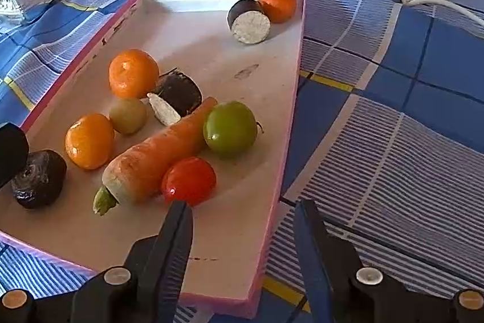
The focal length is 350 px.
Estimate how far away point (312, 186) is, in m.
0.201
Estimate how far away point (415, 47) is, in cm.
28.6
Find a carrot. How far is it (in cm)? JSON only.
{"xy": [130, 179], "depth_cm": 18.0}
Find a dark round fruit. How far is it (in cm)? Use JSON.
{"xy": [36, 186], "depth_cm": 19.0}
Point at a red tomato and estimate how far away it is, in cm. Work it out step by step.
Position in the image: (187, 181)
Edges: (164, 176), (215, 185)
Apparent span = sqrt((215 - 164)^2 + (185 - 176)^2) = 52 px
Real span: about 2.9 cm
Depth = focal length * real span / apparent span = 350 * 2.9 / 52 = 19.5 cm
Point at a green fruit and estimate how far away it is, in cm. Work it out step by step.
Position in the image: (228, 130)
Edges: (230, 101), (230, 156)
Apparent span = 156 - 101 = 55 px
Real span: about 3.2 cm
Depth = focal length * real span / apparent span = 350 * 3.2 / 55 = 20.4 cm
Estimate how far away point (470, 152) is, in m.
0.208
